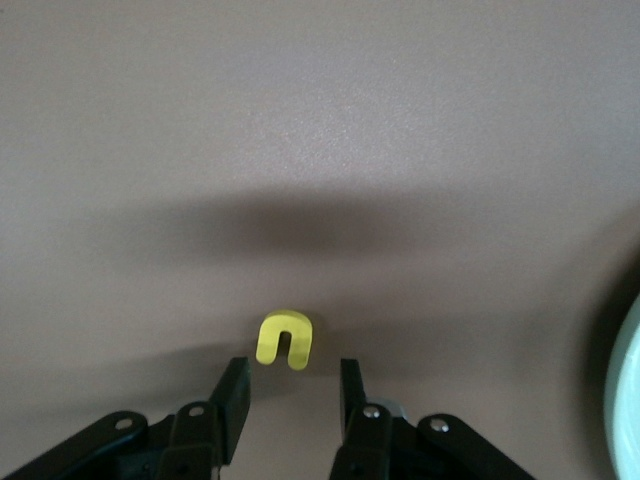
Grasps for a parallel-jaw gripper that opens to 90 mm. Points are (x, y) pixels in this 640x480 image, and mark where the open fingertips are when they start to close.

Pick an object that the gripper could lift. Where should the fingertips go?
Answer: [[235, 333], [335, 340]]

